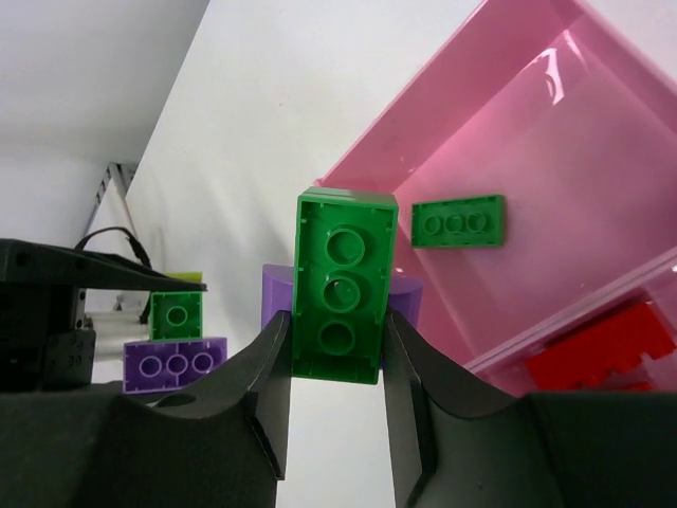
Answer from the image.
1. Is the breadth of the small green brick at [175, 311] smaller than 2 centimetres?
no
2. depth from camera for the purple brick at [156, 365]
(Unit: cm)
~26.6 centimetres
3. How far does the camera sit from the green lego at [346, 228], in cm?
~12.7 centimetres
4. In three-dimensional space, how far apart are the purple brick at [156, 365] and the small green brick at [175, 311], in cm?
~3.6 centimetres
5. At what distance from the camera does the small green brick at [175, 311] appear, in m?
~0.275 metres
